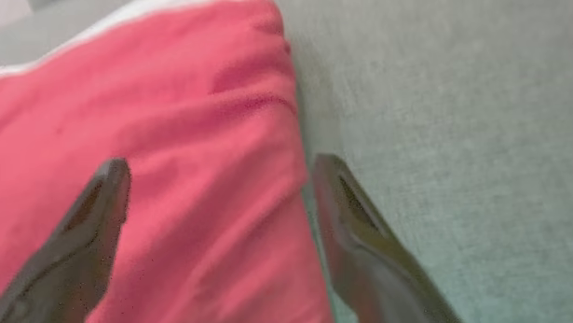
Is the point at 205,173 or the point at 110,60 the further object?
the point at 110,60

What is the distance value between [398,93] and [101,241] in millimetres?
137

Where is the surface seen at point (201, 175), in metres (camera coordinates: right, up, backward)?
(-0.026, -0.004, -0.139)

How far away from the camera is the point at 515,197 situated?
158 millimetres

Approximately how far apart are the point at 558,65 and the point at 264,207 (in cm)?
12.0

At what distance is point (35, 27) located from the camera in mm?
294

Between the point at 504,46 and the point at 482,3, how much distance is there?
2.5cm

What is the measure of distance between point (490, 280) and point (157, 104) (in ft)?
0.389

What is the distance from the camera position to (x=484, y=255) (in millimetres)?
152

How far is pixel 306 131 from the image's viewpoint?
0.187 m

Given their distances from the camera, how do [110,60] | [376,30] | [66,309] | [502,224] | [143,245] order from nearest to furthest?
[66,309]
[143,245]
[502,224]
[110,60]
[376,30]

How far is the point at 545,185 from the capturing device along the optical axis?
158 mm

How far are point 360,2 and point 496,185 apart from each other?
0.104 meters

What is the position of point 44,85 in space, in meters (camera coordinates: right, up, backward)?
(-0.100, 0.031, -0.177)

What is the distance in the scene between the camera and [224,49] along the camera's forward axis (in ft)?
0.537

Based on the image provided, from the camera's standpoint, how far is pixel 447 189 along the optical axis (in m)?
0.164

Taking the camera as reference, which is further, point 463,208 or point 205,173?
point 463,208

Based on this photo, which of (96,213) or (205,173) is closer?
(96,213)

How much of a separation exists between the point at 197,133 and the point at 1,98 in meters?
0.100

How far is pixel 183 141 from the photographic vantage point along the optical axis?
0.483 feet

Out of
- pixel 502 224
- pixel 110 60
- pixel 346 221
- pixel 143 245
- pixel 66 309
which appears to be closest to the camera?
pixel 66 309

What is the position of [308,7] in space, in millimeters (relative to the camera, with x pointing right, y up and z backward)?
(11, 75, -225)

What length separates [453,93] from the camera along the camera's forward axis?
0.181 m
